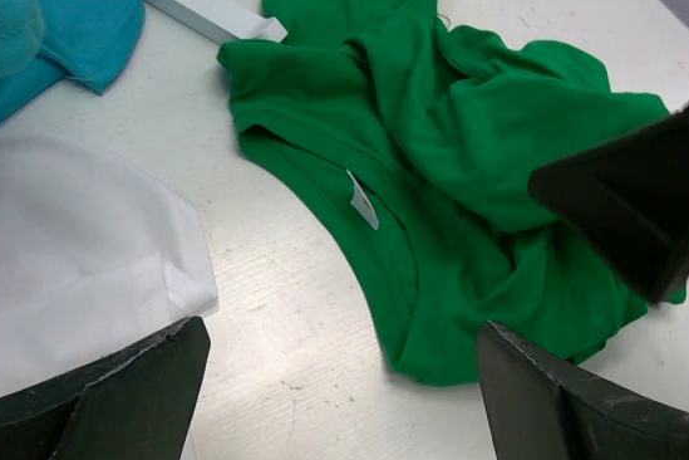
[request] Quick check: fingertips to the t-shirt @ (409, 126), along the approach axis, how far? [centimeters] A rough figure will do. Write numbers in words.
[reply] twenty-one centimetres
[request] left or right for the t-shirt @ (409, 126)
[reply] right
